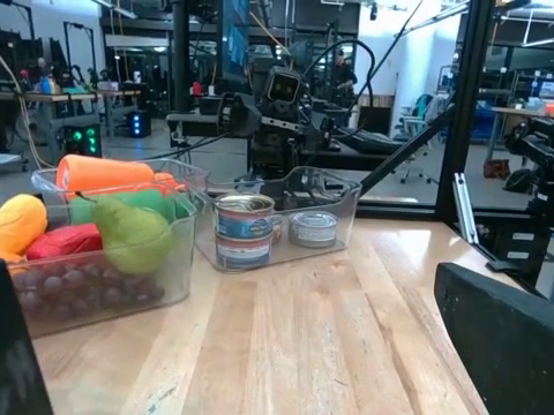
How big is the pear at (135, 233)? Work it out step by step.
Real span ~ 8.1 cm
Edges: (125, 202), (148, 273)
Span in pixels = sqrt((148 - 125)**2 + (273 - 202)**2) = 75 px
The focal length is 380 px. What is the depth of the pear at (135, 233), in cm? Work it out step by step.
Distance = focal length * real span / span in pixels = 380 * 8.1 / 75 = 41.0 cm
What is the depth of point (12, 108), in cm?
370.7
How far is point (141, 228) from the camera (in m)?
0.394
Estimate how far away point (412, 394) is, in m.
0.322
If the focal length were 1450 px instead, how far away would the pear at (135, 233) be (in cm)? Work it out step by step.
Distance = focal length * real span / span in pixels = 1450 * 8.1 / 75 = 156.6 cm
